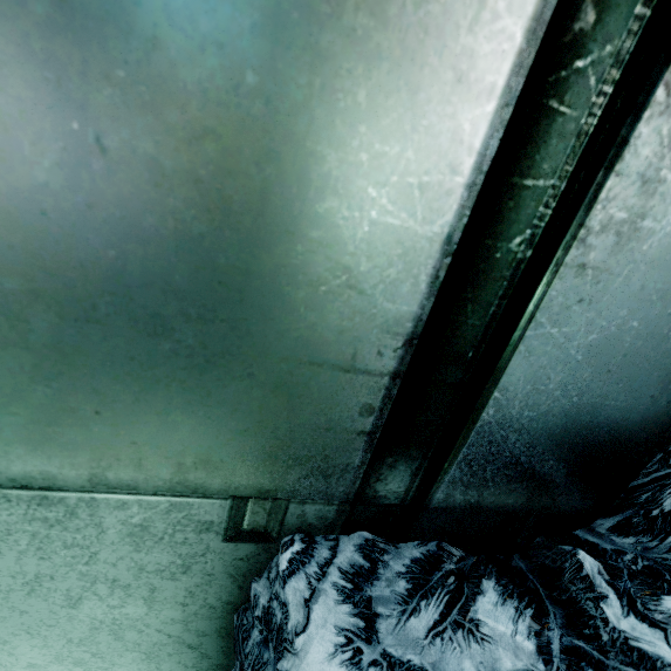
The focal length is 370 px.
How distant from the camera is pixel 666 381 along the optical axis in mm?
968

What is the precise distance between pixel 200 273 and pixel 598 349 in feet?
2.90

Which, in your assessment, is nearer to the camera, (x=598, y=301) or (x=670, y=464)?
(x=598, y=301)

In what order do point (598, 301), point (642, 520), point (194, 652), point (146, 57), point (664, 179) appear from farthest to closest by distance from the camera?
point (194, 652) → point (642, 520) → point (598, 301) → point (664, 179) → point (146, 57)

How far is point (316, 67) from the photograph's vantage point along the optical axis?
1.80ft

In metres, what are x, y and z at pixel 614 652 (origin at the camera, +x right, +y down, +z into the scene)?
(0.56, 0.64, 0.74)

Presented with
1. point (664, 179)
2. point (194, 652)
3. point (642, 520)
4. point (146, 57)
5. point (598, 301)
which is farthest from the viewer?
point (194, 652)

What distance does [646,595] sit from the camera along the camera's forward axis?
0.80m

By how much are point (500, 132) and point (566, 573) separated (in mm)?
1045

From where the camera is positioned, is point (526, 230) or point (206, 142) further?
point (526, 230)

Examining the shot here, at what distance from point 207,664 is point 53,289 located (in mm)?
1294

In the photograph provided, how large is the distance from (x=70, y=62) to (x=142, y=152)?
4.8 inches

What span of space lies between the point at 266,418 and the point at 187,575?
1.82 ft

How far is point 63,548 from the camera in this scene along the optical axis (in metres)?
0.86

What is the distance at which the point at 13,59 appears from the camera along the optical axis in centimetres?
48

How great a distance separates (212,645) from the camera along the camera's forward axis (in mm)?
1146

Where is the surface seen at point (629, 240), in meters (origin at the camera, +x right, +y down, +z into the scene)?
(0.59, -0.19, 0.76)

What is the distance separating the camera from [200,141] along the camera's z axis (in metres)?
0.56

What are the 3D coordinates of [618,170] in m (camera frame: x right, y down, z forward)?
(0.51, -0.30, 0.69)

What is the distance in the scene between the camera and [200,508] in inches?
34.7

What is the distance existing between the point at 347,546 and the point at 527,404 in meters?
0.60

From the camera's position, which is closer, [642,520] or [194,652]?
[642,520]

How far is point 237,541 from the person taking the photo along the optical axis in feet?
3.13
